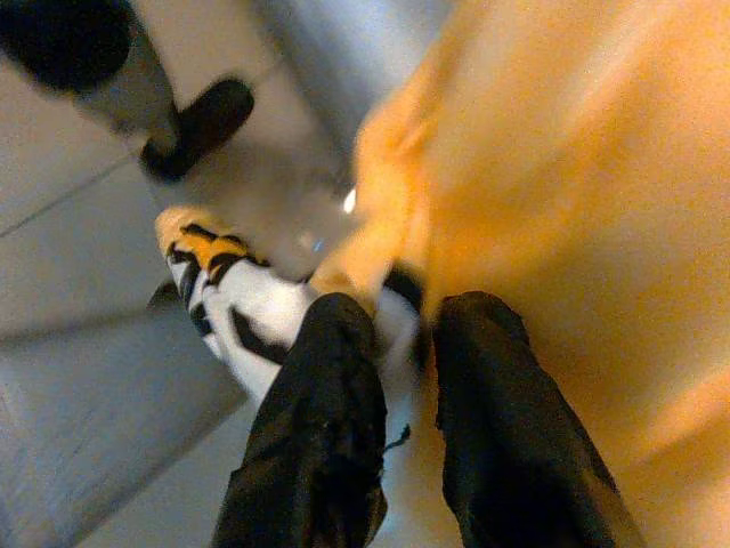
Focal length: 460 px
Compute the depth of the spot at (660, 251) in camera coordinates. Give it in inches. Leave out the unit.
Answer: 3.0
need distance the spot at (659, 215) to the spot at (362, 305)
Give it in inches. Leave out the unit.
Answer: 2.2
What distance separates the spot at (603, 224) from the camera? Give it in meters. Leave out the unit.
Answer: 0.080
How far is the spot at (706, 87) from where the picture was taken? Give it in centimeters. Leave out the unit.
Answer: 6.7
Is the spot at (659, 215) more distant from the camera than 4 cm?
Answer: Yes
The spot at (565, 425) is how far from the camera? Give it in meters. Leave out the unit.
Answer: 0.063
